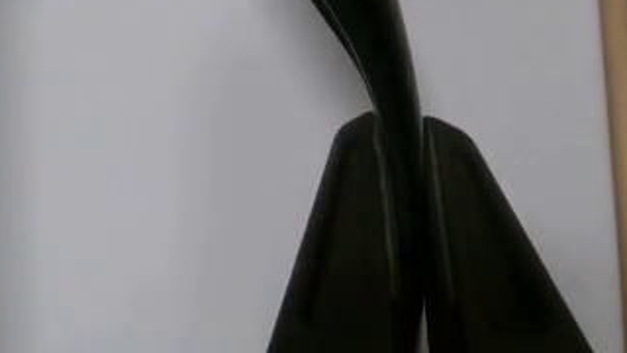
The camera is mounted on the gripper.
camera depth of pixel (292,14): 16.2cm.
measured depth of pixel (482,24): 15.5cm.
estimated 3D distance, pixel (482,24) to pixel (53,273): 11.9cm.
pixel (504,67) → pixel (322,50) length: 4.5cm.
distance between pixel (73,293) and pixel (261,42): 7.5cm.
